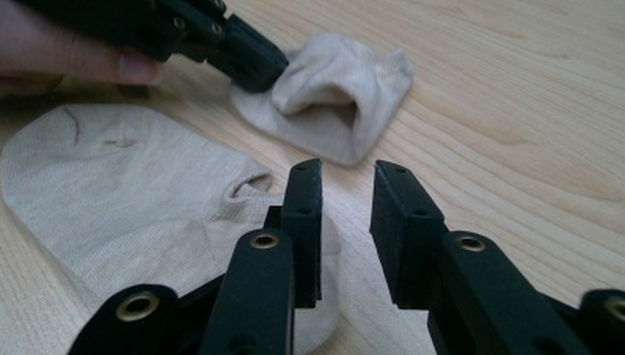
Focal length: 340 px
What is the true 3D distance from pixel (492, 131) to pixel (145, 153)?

About 7.3 inches.

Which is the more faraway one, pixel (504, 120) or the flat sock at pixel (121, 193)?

Pixel (504, 120).

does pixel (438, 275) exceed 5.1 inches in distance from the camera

Nope.

